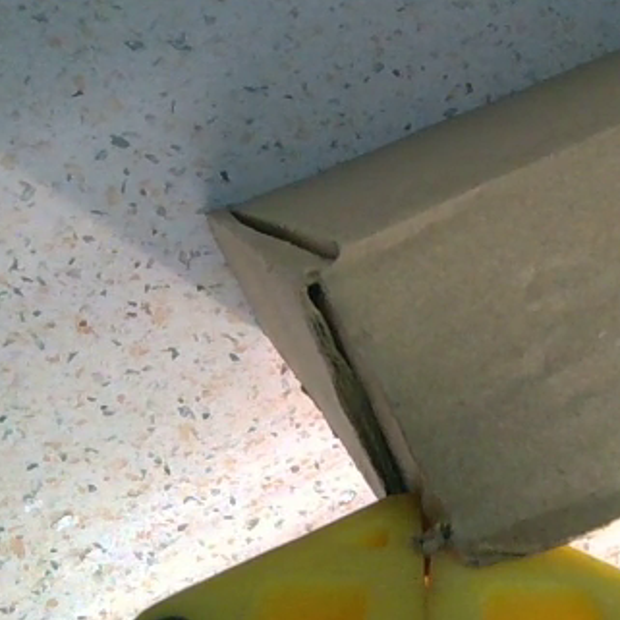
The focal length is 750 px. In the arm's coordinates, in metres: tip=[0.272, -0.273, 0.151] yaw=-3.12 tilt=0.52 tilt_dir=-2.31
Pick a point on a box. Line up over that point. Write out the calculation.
Box: at (557, 298)
Going straight down, the gripper lands at: (257, 337)
Offset right in the picture ≈ 0.011 m
Offset up in the picture ≈ 0.032 m
Picture right, in the arm's axes = (cos(yaw), sin(yaw)) = (cos(-3.12), sin(-3.12)) = (-1.000, -0.022)
Picture up, in the arm's axes = (-sin(yaw), cos(yaw)) = (0.022, -1.000)
Move = offset right × picture right + offset up × picture up = 0.011 × (-1.000, -0.022) + 0.032 × (0.022, -1.000) = (-0.010, -0.032) m
Goal = tip + move = (0.272, -0.273) + (-0.010, -0.032) = (0.262, -0.305) m
Distance to move = √((-0.010)² + (-0.032)²) = 0.034 m
Lined up before the move (within 0.02 m)? 0.034 ≥ 0.02, so no
